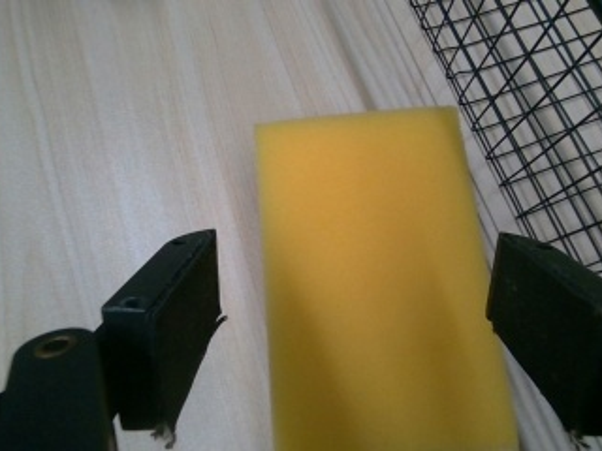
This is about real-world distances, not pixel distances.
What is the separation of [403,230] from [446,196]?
0.019m

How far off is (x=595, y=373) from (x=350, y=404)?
0.230ft

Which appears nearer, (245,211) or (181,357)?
(181,357)

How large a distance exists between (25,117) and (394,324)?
0.173 metres

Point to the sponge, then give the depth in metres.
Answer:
(377, 282), 0.128 metres

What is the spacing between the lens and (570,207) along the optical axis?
0.513 ft

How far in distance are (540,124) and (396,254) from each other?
3.62 inches

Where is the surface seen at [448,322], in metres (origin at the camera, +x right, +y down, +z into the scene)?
(0.045, 0.030, 0.124)

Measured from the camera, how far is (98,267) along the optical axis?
15.9 cm

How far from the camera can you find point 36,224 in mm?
165

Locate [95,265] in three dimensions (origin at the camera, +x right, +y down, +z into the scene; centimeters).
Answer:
(-7.9, 1.6, 15.9)

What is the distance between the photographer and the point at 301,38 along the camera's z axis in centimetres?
18.1

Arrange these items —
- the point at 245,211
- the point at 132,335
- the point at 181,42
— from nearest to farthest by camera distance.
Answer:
the point at 132,335 < the point at 245,211 < the point at 181,42

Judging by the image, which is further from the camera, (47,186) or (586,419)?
(47,186)

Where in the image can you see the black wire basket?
(593, 141)

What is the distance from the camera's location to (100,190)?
6.58 inches

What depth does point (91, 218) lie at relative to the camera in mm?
164

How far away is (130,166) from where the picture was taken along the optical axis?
16.9cm

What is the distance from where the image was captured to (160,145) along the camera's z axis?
0.171 metres
